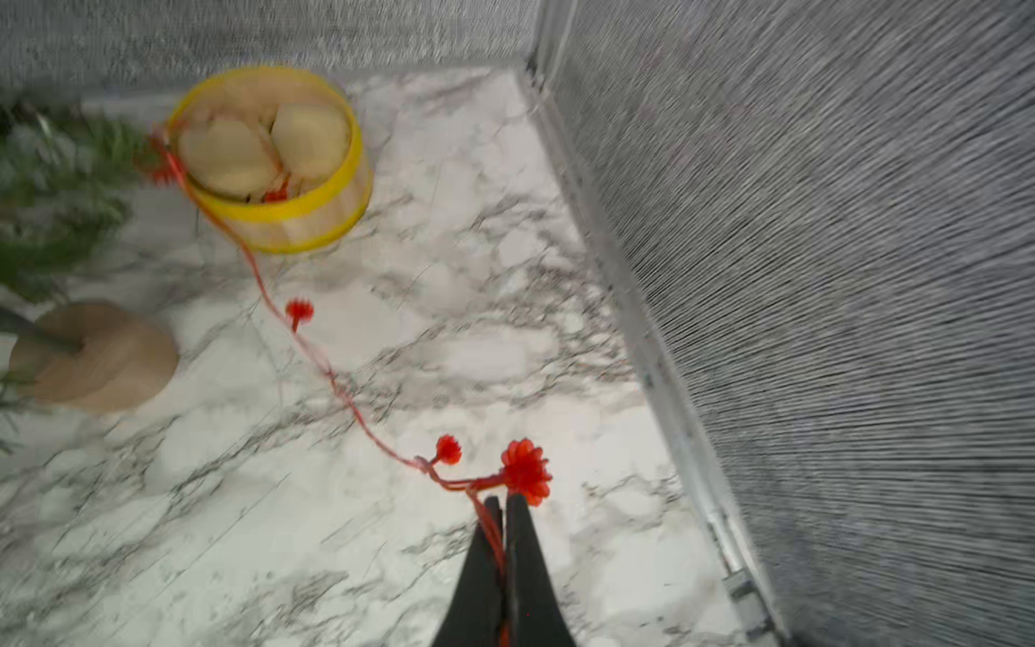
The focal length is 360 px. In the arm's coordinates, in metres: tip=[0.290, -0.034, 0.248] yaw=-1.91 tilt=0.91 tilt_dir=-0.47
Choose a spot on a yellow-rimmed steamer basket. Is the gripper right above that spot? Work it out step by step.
Yellow-rimmed steamer basket: pixel (292, 225)
Going straight down, the gripper lands at: (459, 501)
Offset right in the image ≈ -0.165 m
Offset up in the image ≈ 0.206 m
Image right, in the arm's axes = (cos(yaw), sin(yaw)) = (cos(-1.91), sin(-1.91)) = (-0.333, -0.943)
Image up, in the arm's axes = (-sin(yaw), cos(yaw)) = (0.943, -0.333)
Move = offset right × image right + offset up × image up = -0.165 × (-0.333, -0.943) + 0.206 × (0.943, -0.333) = (0.249, 0.087) m
Target = tip + move = (0.290, -0.034) + (0.249, 0.087) = (0.539, 0.053) m
Distance to move = √(0.249² + 0.087²) = 0.264 m
Lined up (within 0.02 m)? 0.264 ≥ 0.02, so no
